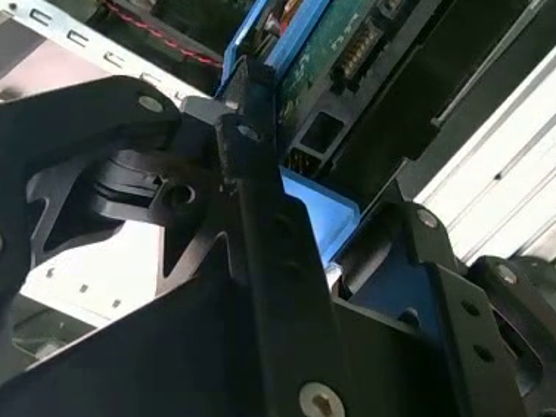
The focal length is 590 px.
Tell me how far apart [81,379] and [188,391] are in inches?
0.49

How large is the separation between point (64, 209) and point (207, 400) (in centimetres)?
4.8

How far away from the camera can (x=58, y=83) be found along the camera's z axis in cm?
50.0

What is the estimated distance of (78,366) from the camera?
6.8 centimetres

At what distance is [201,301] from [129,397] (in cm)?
1.9

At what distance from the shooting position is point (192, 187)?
113 mm

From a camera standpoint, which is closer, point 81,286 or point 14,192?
point 14,192

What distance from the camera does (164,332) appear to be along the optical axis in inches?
3.02

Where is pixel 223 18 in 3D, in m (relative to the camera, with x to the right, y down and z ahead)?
(-0.037, -0.129, 0.385)

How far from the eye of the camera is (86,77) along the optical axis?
497mm

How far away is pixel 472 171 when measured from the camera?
55.4 centimetres

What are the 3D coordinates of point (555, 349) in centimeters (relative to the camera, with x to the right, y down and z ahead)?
(5.0, 2.6, 10.9)

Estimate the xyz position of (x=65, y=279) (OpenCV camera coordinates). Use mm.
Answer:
(-234, 77, 649)

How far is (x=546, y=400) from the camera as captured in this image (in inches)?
4.19

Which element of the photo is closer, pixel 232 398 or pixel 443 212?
pixel 232 398

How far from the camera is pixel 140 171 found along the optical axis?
0.372 feet

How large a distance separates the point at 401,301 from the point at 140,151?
57 millimetres

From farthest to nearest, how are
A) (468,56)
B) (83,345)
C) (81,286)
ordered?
1. (81,286)
2. (468,56)
3. (83,345)

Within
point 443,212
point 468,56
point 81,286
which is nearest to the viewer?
point 468,56

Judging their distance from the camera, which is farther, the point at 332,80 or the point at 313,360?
the point at 332,80

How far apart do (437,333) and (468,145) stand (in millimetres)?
477

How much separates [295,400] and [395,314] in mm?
47

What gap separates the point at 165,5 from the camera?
1.155 feet
